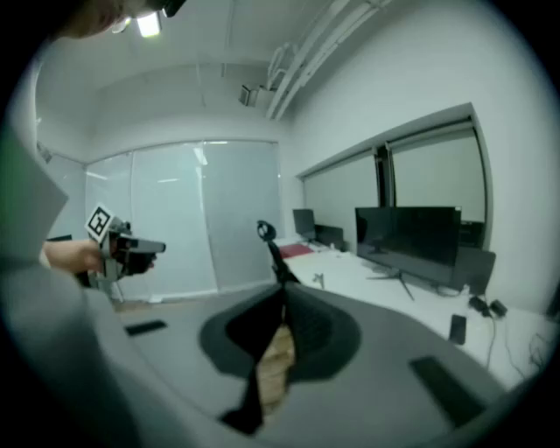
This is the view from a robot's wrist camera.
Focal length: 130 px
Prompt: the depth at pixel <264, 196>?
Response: 202 cm.

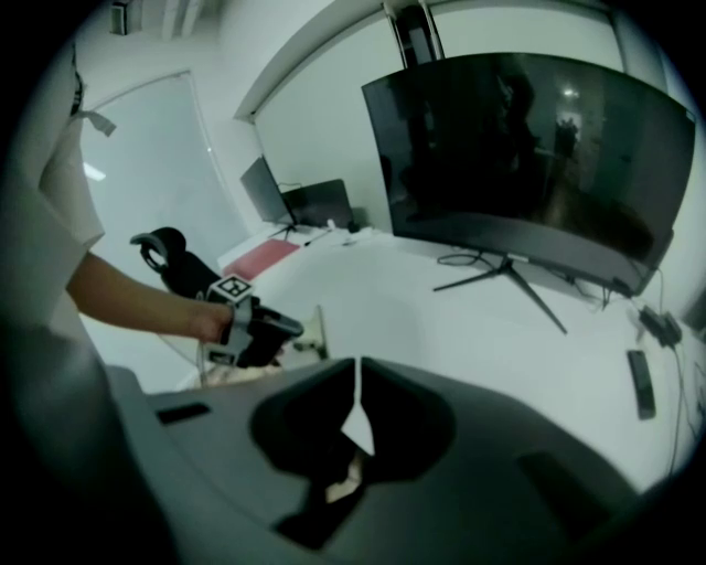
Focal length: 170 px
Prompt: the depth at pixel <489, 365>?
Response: 23 cm.

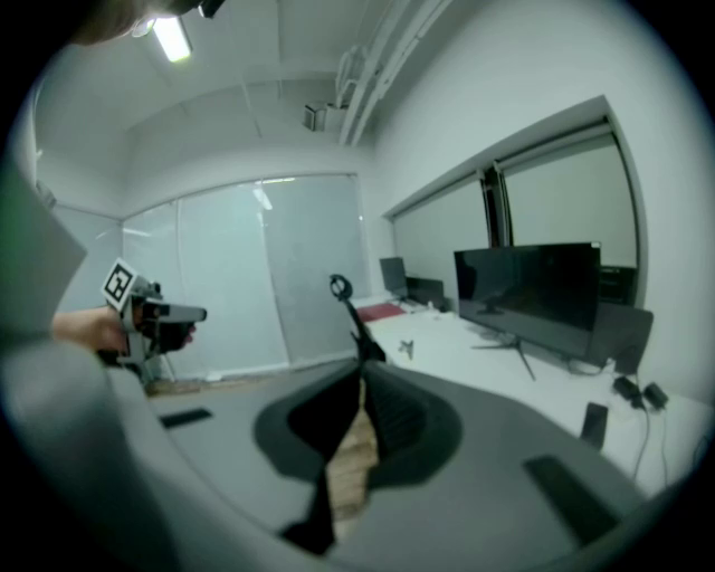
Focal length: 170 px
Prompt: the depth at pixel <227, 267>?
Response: 166 cm.

